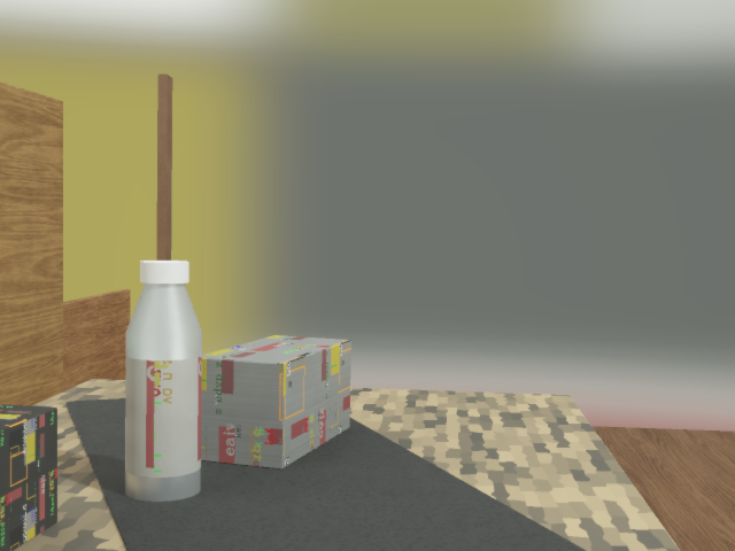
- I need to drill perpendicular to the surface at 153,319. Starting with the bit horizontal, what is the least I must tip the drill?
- 20 deg
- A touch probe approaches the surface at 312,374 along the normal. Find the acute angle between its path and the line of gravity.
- 90 deg
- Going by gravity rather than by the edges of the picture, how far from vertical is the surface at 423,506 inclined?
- 90 deg
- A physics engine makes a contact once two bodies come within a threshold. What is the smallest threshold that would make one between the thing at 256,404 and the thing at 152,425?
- 2.0 inches
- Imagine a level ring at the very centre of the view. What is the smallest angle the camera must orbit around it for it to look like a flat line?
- 3 deg
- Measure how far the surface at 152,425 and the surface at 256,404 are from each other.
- 4.0 inches
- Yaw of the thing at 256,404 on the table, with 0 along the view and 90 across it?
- 18 deg
